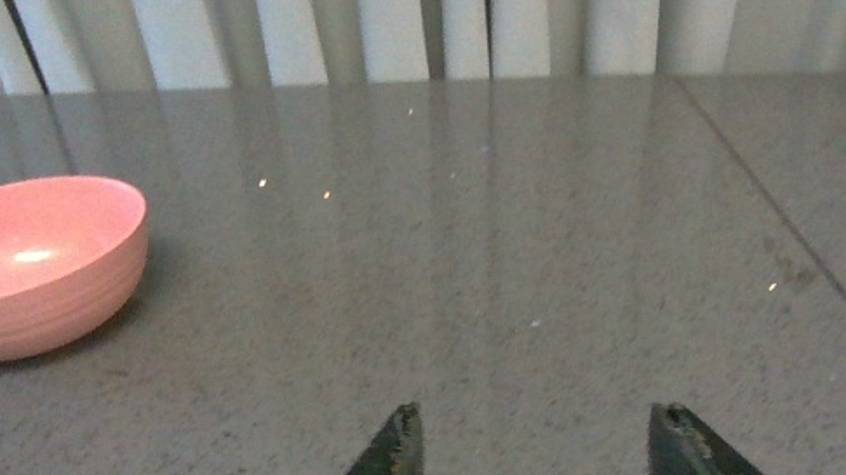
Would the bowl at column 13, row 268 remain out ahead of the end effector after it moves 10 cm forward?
Yes.

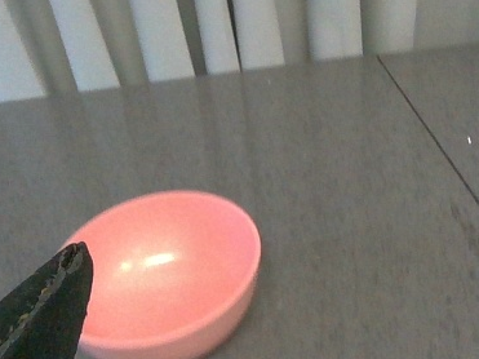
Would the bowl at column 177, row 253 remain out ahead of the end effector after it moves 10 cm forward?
Yes.

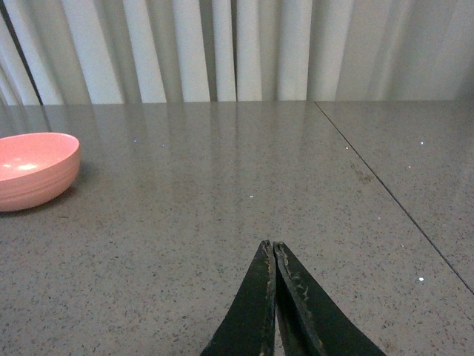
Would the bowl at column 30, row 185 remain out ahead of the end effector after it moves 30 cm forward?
No.

